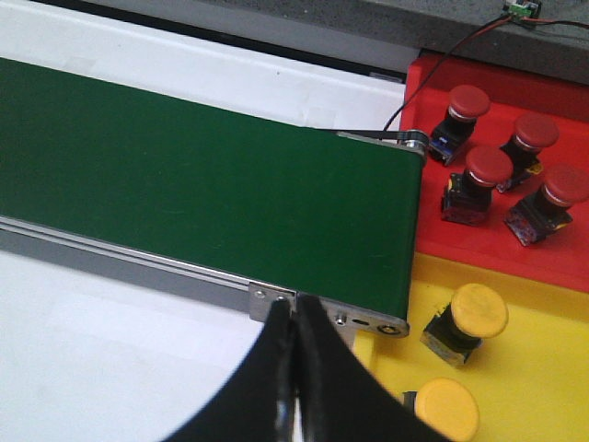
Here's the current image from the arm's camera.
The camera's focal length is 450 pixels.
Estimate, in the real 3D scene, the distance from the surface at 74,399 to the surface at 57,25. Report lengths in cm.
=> That's roughly 43.1 centimetres.
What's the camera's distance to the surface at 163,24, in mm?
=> Depth: 555 millimetres.
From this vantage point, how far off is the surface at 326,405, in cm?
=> Its depth is about 6.9 centimetres.
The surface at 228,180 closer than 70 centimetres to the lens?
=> Yes.
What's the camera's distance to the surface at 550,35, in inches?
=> Somewhere near 17.3 inches.
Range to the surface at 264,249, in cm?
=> Around 32.6 centimetres.
